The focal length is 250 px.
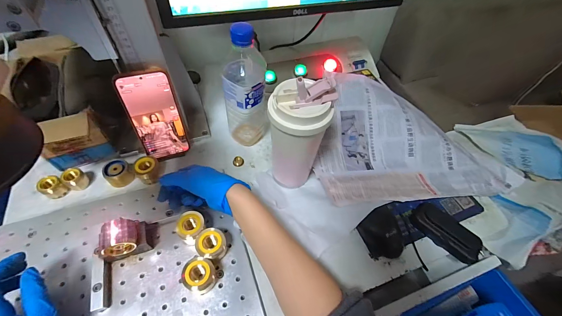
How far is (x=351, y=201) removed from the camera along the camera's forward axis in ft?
1.356

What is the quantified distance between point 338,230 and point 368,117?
9.14 inches

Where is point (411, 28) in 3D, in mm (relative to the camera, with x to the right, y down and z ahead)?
(434, -430, 843)

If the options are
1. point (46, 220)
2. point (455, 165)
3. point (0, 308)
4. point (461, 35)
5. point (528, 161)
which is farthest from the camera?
point (461, 35)

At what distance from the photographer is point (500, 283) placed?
24.12 inches

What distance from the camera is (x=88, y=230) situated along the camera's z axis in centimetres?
39.1

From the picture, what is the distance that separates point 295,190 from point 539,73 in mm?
1113

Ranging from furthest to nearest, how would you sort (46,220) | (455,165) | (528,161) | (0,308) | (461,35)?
(461,35) → (528,161) → (455,165) → (46,220) → (0,308)

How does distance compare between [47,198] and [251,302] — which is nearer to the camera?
[251,302]

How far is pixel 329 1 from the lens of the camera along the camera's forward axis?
442mm

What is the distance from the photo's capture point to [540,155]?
2.129 ft

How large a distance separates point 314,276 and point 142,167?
0.334 metres

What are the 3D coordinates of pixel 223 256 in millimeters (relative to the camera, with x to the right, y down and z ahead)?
(-85, 146, 378)

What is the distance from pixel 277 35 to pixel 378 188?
569mm

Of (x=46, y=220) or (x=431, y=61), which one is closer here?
(x=46, y=220)

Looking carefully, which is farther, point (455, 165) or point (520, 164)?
point (520, 164)

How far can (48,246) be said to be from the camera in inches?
14.75

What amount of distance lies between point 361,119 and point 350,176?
4.69 inches

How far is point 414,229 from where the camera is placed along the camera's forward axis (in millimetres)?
426

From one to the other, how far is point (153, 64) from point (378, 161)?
0.421 metres

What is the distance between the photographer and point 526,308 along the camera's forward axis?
22.76 inches

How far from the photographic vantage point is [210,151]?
0.501 m

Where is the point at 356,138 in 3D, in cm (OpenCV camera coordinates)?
(14.5, -3.8, 49.0)
